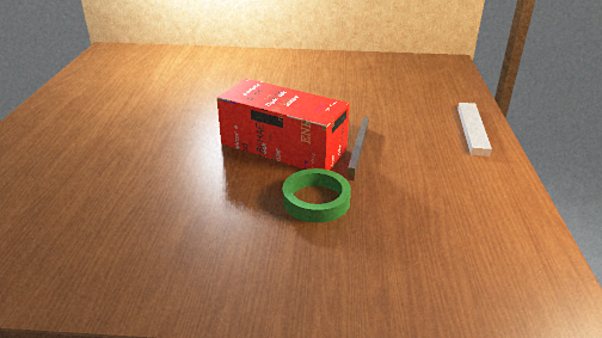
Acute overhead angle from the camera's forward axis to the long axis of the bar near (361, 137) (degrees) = 14
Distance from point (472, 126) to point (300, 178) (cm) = 36
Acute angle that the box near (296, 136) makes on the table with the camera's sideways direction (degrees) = 28
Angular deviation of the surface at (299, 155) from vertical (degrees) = 0
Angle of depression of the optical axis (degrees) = 35
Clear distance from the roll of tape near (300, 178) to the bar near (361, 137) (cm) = 2
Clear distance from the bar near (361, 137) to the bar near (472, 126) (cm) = 18
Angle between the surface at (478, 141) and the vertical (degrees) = 88
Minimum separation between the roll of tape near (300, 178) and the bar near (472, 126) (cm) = 25
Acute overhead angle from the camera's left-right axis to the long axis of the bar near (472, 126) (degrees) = 82
